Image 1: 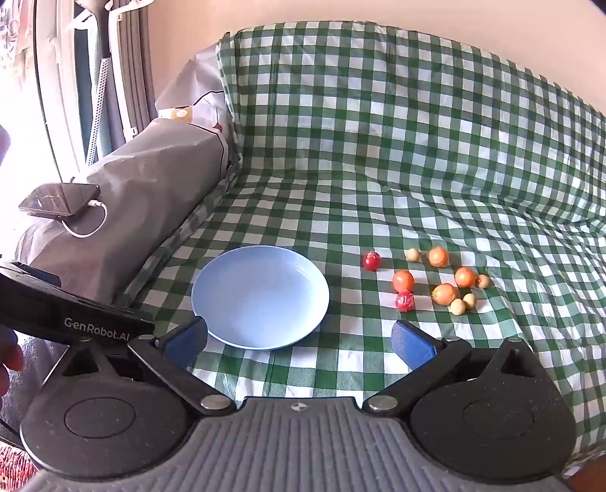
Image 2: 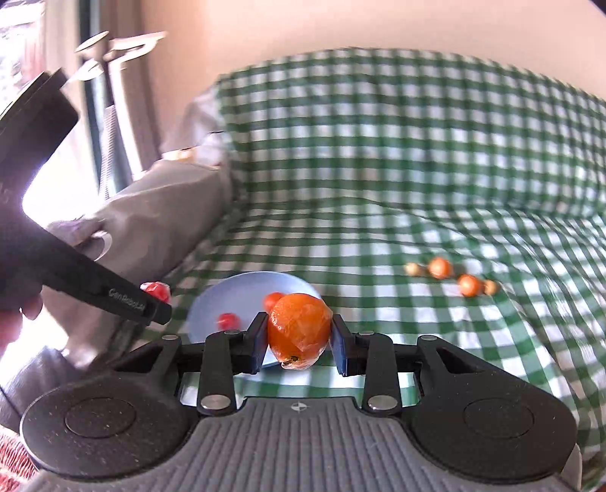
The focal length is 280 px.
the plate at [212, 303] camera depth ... 43.4 centimetres
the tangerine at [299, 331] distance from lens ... 12.3 centimetres
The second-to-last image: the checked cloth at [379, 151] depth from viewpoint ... 67.4 centimetres
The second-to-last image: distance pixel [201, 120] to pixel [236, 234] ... 33.5 centimetres
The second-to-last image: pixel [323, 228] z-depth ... 55.8 centimetres
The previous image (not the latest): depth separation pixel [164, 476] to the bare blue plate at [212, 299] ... 36.3 centimetres
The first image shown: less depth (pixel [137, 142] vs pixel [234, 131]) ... pixel [137, 142]
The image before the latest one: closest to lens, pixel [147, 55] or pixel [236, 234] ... pixel [236, 234]
